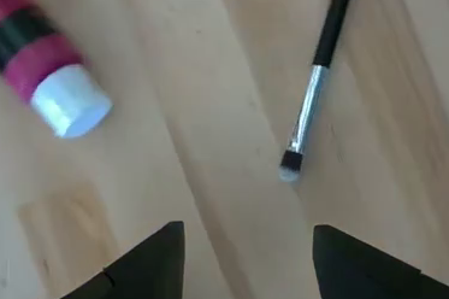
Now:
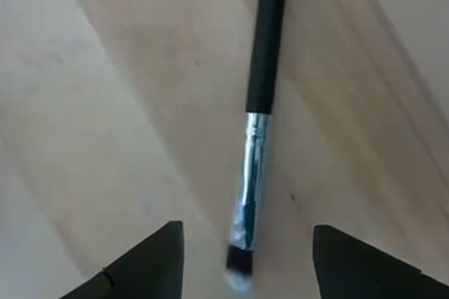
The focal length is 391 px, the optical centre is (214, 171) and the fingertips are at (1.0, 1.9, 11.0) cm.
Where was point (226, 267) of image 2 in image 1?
[279, 166]
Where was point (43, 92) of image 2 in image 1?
[176, 29]
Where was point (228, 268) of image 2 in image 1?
[281, 167]
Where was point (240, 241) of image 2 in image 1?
[294, 148]
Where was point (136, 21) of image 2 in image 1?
out of view
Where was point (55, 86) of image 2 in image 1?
[185, 26]
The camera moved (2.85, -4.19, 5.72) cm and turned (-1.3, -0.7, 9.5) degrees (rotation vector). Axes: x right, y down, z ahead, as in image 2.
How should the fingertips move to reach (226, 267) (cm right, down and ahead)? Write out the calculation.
Match in image 1: (279, 166)
Lens distortion: small
Corrected for the turn = (279, 166) rotated by (1.3, 0.7, -9.5) degrees = (281, 146)
Disparity in y = 146 - 267 = -121 px
Pixels from centre = 146 - 171 = -25 px
Depth = (focal length * move down - pixels from centre * move ahead) / disparity = (391 * (-4.19) - (-25) * 5.72) / (-121) = (-1638.29 - (-143)) / (-121) = -1495.29 / (-121) = 12.4 cm
Right of the camera = (x - centre x) * depth / focal length = (226 - 214) * 12.4 / 391 = 0.4 cm
Down from the camera = (y - centre y) * depth / focal length = (267 - 171) * 12.4 / 391 = 3.0 cm
From the fingertips = (right, down, depth) - fingertips = (0.4, 3.0, 12.4) - (1.0, 1.9, 11.0) = (-0.6, 1.1, 1.4) cm
Between the fingers? maybe
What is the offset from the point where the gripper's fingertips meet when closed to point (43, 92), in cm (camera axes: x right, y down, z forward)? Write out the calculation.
Match in image 1: (176, 29)
Lens distortion: small
Corrected for the turn = (176, 29) rotated by (1.3, 0.7, -9.5) degrees = (157, 27)
Disparity in x = 157 - 43 = 114 px
Pixels from centre = 157 - 214 = -57 px
Depth = (focal length * move right - pixels from centre * move ahead) / disparity = (391 * 2.85 - (-57) * 5.72) / 114 = (1114.35 - (-326.04)) / 114 = 1440.39 / 114 = 12.6 cm
Right of the camera = (x - centre x) * depth / focal length = (43 - 214) * 12.6 / 391 = -5.5 cm
Down from the camera = (y - centre y) * depth / focal length = (92 - 171) * 12.6 / 391 = -2.5 cm
From the fingertips = (right, down, depth) - fingertips = (-5.5, -2.5, 12.6) - (1.0, 1.9, 11.0) = (-6.5, -4.4, 1.6) cm
Between the fingers? no
